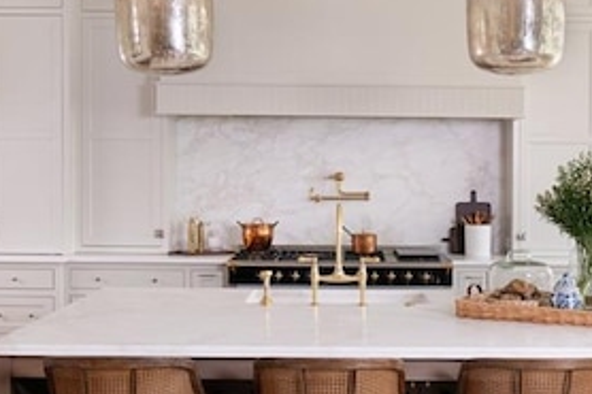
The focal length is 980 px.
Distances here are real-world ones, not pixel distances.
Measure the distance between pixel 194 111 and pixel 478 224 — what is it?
1.87 meters

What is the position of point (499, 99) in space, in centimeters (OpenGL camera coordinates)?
(123, 59, -591)

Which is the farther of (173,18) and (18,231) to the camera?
(18,231)

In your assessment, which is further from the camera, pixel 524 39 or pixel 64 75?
pixel 64 75

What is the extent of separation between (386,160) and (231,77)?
46.7 inches

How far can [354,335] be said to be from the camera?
2.95m

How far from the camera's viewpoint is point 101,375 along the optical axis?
2603mm

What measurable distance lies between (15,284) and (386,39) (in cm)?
267

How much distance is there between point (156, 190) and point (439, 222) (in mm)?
1852

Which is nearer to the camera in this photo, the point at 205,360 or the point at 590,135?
the point at 205,360

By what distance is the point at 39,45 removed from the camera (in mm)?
5899

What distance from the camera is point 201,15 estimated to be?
3.11 m

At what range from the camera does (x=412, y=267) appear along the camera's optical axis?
557 centimetres

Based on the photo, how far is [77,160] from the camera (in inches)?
235

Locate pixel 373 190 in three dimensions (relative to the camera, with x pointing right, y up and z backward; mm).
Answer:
(508, 40, -6390)

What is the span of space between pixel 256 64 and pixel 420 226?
151 centimetres

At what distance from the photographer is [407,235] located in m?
6.40

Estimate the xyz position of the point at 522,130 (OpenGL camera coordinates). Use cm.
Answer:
(140, 40, -604)

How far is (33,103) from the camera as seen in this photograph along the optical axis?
5.91m

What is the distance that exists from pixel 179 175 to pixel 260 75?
0.90 m

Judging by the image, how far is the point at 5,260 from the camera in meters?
5.75
